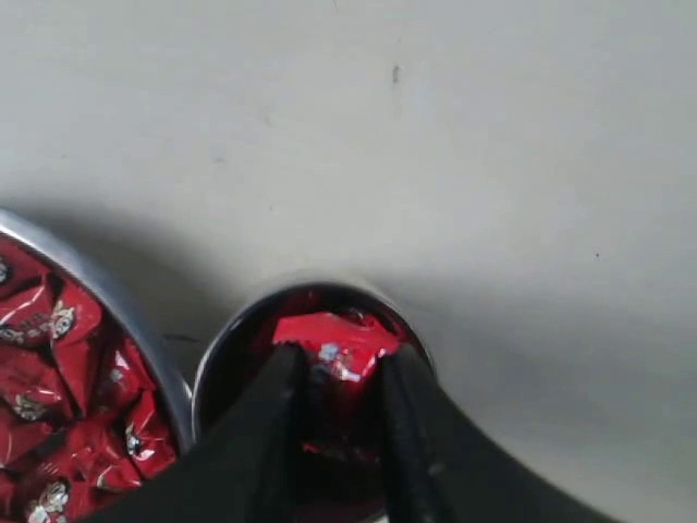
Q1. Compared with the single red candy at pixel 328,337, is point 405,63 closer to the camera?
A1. No

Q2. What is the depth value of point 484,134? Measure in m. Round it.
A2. 0.23m

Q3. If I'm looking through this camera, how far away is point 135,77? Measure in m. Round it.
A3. 0.22m

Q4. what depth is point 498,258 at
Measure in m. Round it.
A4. 0.23m

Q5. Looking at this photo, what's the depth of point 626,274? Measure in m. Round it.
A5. 0.24m

